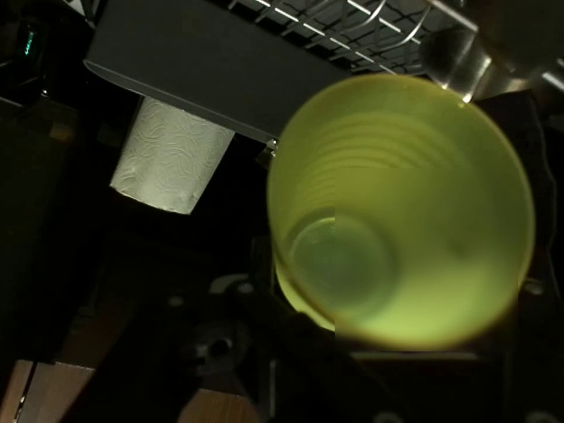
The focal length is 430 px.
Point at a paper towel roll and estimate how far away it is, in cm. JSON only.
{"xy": [170, 158], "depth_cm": 59.9}
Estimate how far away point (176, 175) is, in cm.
60.8
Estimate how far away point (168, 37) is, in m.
0.415
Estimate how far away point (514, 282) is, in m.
0.126
